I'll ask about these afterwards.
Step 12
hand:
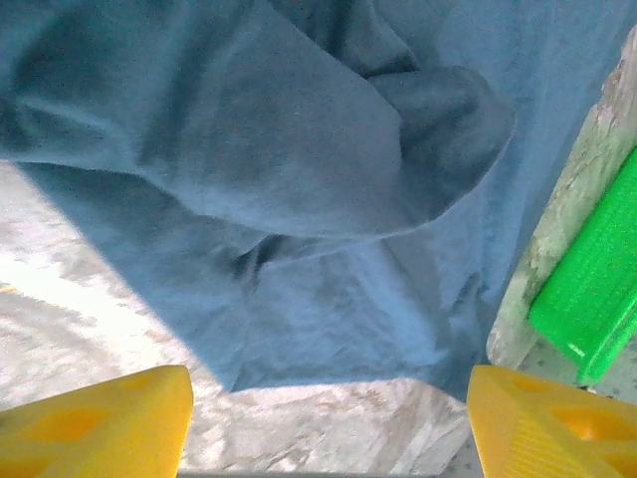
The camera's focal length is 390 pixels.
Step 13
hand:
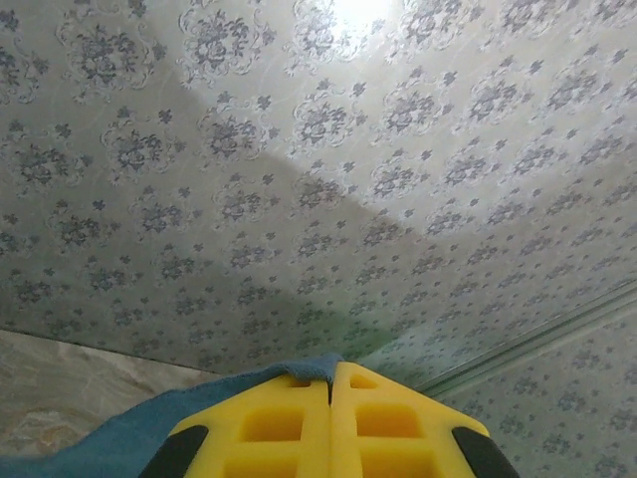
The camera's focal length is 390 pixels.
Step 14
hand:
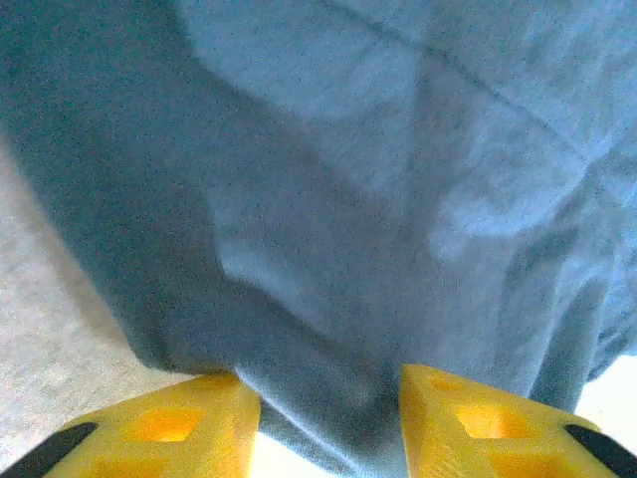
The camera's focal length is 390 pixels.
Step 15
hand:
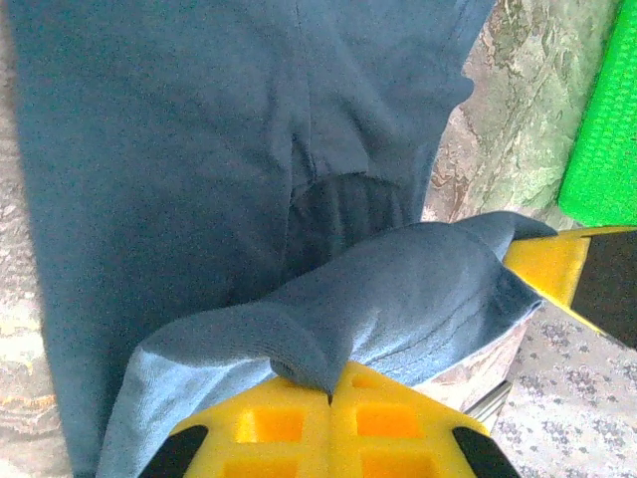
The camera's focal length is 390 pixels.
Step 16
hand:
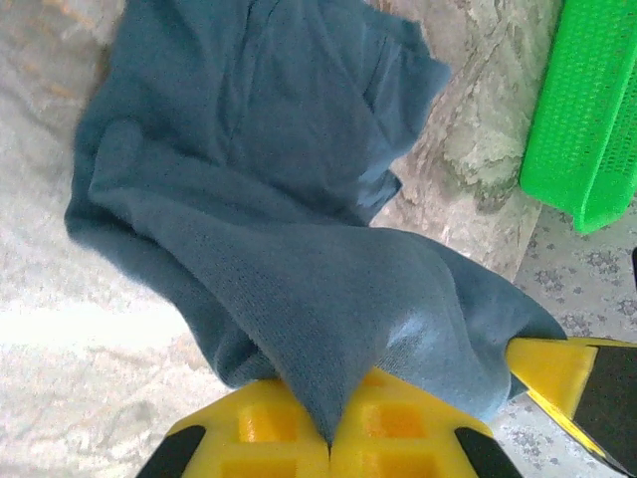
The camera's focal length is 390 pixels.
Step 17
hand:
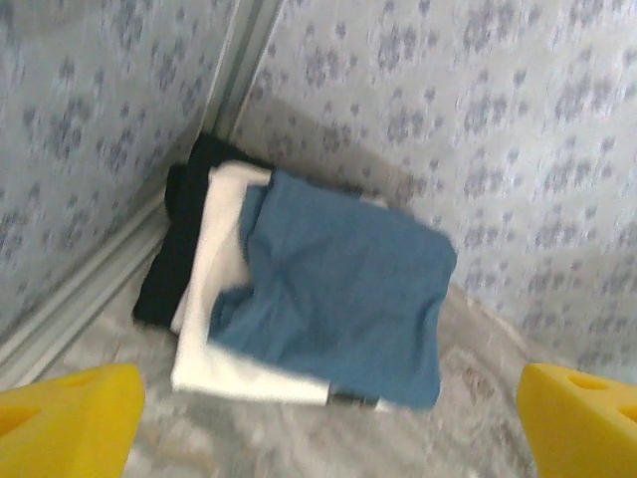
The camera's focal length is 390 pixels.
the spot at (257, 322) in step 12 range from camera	21.8 cm
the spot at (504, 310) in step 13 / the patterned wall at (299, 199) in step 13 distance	50.5 cm
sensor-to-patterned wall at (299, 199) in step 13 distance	44.0 cm
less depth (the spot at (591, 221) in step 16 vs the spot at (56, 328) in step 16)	The spot at (56, 328) in step 16
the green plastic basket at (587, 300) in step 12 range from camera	51.9 cm
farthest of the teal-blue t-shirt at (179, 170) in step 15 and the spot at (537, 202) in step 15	The spot at (537, 202) in step 15
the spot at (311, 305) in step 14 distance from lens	8.3 cm
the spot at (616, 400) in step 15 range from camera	64.1 cm
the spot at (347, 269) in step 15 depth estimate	11.3 cm
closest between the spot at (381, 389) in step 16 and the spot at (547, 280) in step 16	The spot at (381, 389) in step 16
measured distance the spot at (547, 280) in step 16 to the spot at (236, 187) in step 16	65.4 cm
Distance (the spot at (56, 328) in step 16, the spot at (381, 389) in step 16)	21.6 cm
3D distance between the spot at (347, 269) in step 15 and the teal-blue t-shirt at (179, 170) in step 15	8.4 cm
